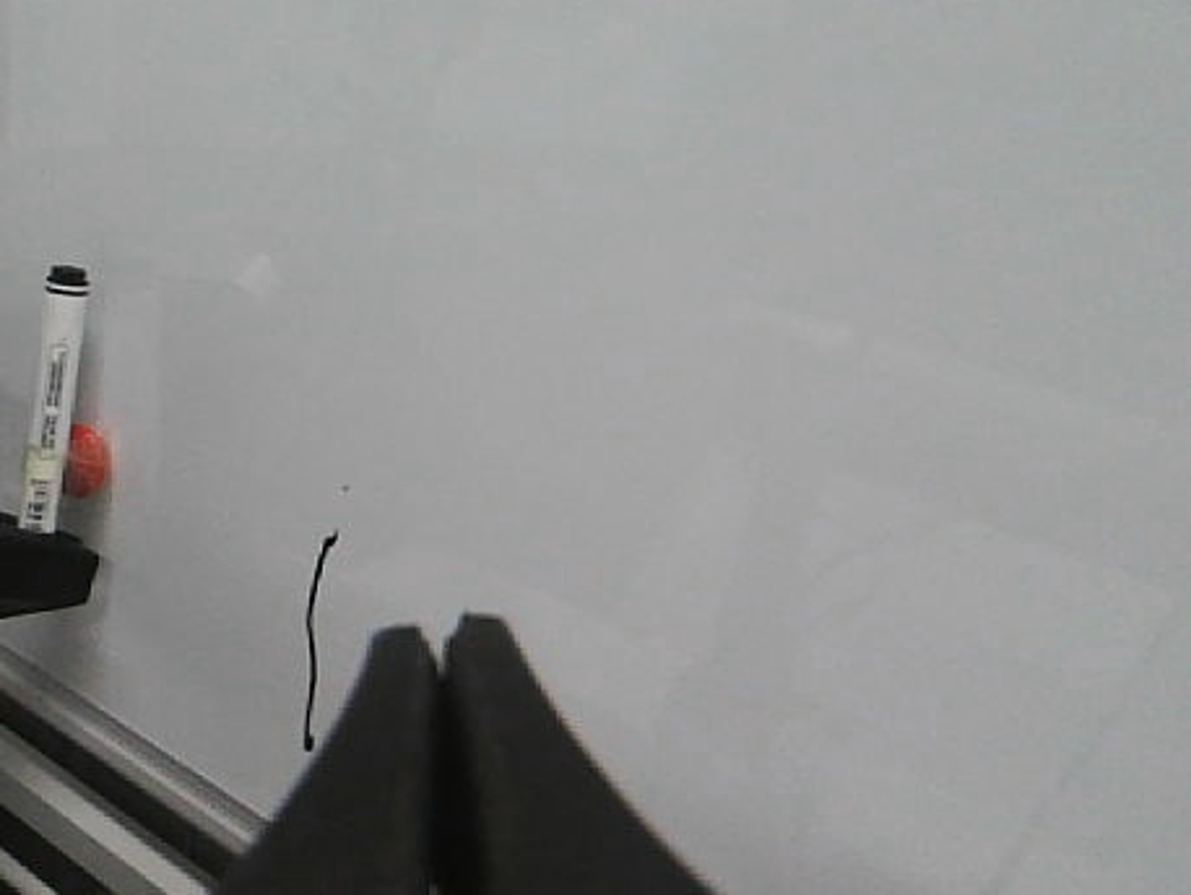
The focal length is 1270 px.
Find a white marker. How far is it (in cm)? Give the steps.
Location: (68, 287)
Opposite edges: (38, 528), (70, 265)
Apparent size = sqrt((70 - 38)^2 + (528 - 265)^2) = 265 px
Actual size: about 10.0 cm
Depth = focal length * actual size / apparent size = 1270 * 10.0 / 265 = 47.9 cm
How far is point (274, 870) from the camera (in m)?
0.075
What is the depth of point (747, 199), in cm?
32.1
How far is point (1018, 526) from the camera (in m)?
0.293
